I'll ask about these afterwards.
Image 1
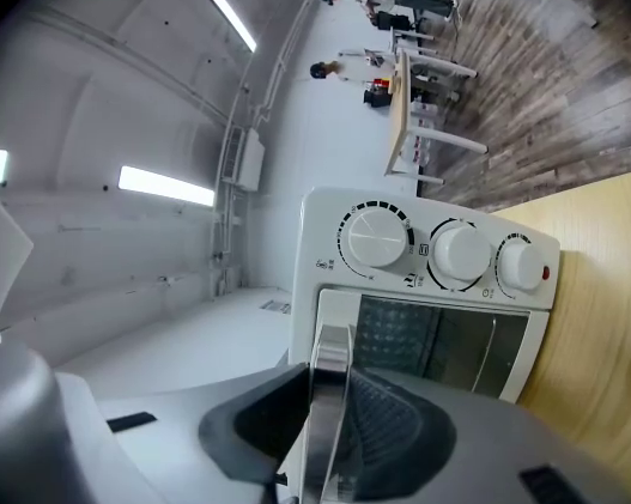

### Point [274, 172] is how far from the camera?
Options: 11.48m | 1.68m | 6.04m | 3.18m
3.18m

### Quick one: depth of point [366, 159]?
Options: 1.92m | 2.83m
2.83m

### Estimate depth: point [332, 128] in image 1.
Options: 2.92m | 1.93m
2.92m

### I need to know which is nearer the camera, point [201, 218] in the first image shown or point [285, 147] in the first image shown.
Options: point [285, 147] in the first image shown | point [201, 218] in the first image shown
point [201, 218] in the first image shown

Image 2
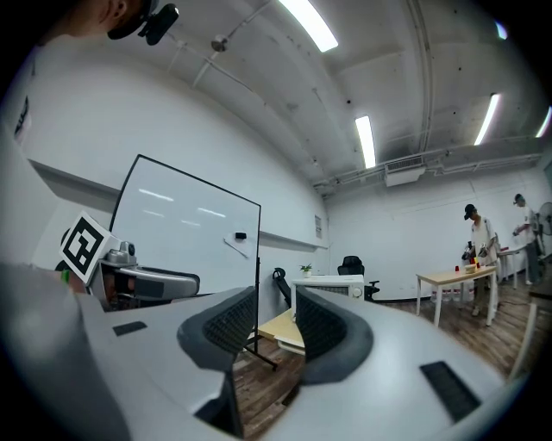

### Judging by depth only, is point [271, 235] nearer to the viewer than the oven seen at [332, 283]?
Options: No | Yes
No

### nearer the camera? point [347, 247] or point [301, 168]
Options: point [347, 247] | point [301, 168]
point [301, 168]

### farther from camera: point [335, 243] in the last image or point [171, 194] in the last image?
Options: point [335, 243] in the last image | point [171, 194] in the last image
point [335, 243] in the last image

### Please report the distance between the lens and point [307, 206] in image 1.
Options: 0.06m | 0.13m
0.13m

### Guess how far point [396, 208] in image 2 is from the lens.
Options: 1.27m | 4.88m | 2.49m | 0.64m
2.49m

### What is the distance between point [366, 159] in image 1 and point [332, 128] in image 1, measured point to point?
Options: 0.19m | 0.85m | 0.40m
0.85m

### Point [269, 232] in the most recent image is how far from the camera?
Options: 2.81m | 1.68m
1.68m

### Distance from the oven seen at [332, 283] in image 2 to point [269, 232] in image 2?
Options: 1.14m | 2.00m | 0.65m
1.14m

